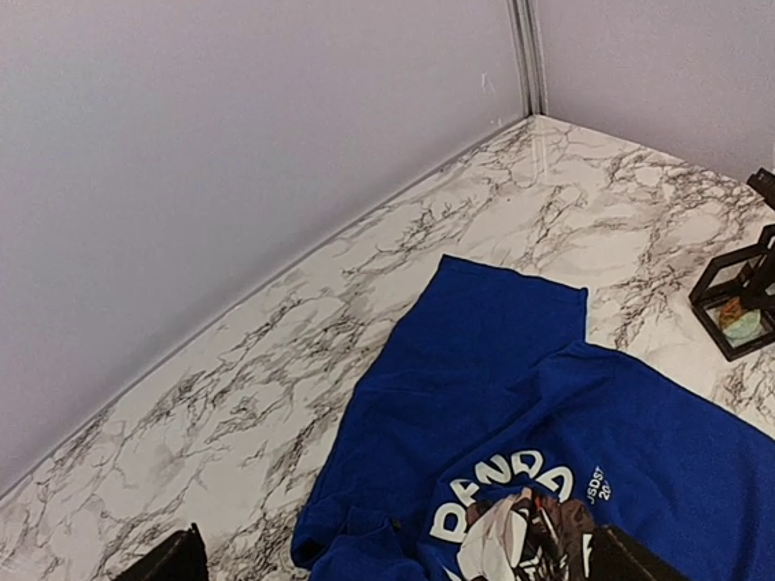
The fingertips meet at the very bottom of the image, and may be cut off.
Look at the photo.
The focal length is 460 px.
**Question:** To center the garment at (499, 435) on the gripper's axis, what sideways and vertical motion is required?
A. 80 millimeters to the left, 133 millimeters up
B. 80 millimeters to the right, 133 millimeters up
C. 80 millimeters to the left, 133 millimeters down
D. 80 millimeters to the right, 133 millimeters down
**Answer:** D. 80 millimeters to the right, 133 millimeters down

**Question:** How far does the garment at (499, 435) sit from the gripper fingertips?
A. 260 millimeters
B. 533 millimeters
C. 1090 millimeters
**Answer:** A. 260 millimeters

